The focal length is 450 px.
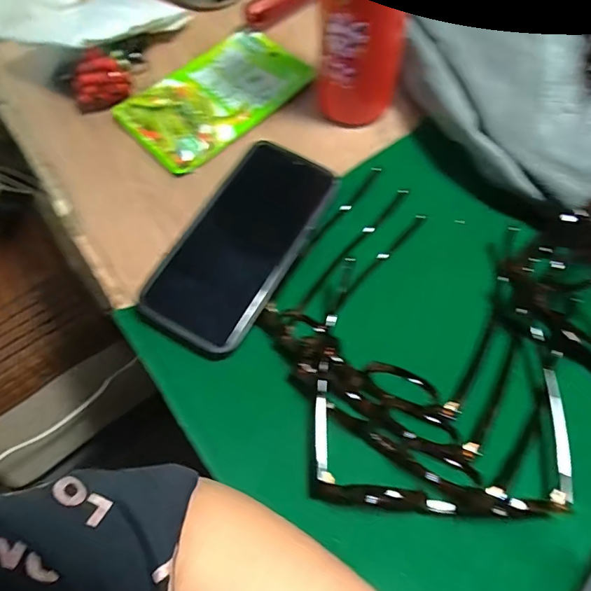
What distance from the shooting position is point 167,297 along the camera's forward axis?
30.6 cm

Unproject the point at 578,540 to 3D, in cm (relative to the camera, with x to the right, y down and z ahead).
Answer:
(16.0, 13.8, 25.2)

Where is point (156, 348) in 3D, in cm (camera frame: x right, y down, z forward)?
(-9.2, 3.5, 29.7)

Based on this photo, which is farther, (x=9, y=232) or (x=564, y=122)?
(x=9, y=232)

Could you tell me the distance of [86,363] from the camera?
826 mm

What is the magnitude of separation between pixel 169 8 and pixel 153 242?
26.2 cm

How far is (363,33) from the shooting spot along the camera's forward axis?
305 millimetres

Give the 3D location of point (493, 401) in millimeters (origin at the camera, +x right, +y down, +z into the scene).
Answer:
(123, 66, 278)

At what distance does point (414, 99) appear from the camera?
1.213 ft

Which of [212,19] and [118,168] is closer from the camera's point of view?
[118,168]

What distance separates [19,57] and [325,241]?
0.368 metres

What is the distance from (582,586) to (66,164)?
0.464 meters

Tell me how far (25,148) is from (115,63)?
0.361 feet

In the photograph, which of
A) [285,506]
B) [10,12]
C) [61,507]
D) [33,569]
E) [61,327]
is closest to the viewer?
[33,569]

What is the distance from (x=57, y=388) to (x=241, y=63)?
67.1 centimetres

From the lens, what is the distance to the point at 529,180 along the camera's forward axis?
1.022 feet

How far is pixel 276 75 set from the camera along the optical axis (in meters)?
0.407

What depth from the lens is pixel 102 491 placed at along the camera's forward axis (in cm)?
18.5

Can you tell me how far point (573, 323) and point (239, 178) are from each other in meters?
0.256

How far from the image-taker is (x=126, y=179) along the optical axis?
37.3cm

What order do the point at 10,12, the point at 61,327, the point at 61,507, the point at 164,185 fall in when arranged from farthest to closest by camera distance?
the point at 61,327 > the point at 10,12 > the point at 164,185 > the point at 61,507

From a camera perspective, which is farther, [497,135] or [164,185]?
[164,185]

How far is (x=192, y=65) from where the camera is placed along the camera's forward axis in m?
0.422
